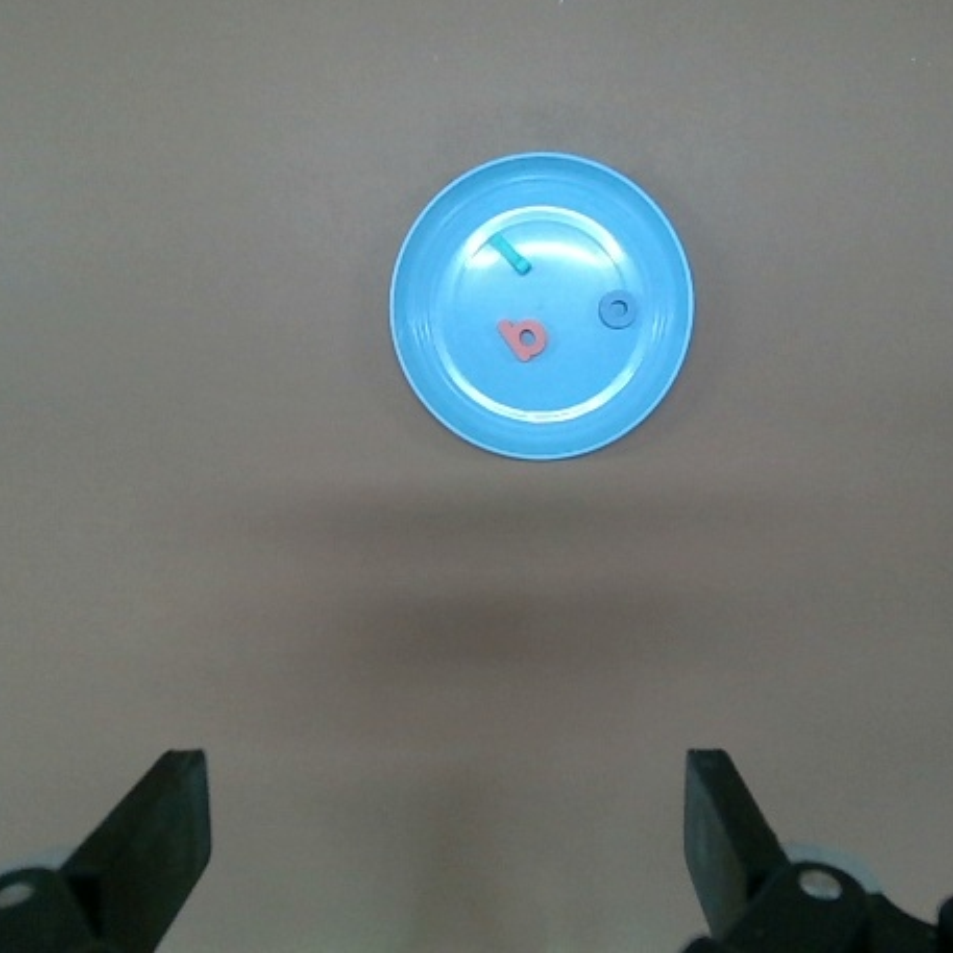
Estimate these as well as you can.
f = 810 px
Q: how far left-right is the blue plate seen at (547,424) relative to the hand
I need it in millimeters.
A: right by 41
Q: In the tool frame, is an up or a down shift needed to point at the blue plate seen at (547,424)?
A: up
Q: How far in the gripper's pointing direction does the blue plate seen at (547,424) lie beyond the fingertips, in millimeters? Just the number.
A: 395
